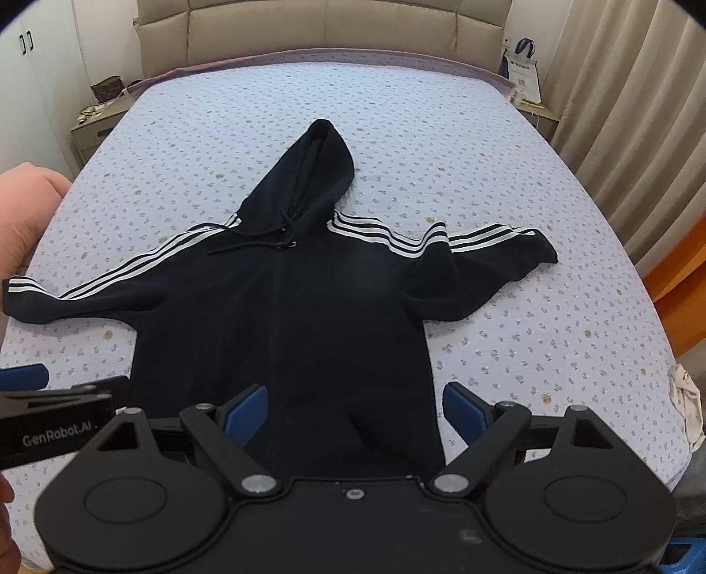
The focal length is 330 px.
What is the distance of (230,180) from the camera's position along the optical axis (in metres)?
0.69

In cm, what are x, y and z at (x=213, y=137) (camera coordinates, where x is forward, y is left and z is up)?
(79.5, 43.1, 50.1)

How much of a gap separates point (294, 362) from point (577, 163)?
1.81m

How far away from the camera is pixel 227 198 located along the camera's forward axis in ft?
2.14

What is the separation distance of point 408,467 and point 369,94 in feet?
3.87

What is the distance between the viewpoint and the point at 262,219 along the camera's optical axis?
0.60 metres

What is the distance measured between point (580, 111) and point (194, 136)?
1865 millimetres

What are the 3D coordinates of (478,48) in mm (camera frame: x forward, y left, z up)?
(1235, -614, 1366)

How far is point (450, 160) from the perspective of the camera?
818 mm

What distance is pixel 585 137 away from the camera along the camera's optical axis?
1.26 m

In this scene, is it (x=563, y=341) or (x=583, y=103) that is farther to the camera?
(x=583, y=103)

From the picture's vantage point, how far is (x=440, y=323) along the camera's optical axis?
20.05 inches

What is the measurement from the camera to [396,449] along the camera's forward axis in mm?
396

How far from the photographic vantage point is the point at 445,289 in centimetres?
53.0

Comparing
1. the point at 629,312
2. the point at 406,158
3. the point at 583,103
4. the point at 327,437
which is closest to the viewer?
the point at 327,437

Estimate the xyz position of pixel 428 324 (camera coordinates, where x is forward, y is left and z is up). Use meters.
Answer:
(0.508, -0.105, -0.024)

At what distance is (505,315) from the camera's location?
1.707ft

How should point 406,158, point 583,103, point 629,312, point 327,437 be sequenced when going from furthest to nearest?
point 583,103 → point 406,158 → point 629,312 → point 327,437

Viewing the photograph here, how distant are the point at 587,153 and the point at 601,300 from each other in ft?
4.26

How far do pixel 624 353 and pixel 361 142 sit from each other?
0.83 meters

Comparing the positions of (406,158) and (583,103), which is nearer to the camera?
(406,158)

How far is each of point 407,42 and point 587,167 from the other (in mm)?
1113
